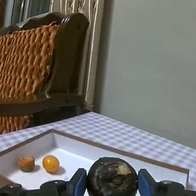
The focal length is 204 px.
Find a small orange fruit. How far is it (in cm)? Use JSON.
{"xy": [50, 163], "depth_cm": 37.0}
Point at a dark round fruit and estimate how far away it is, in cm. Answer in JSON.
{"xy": [112, 190], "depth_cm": 12.3}
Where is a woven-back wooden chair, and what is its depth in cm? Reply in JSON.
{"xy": [13, 81], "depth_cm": 85.5}
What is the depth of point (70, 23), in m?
0.70
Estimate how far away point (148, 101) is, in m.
0.71
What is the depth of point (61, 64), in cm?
73.9
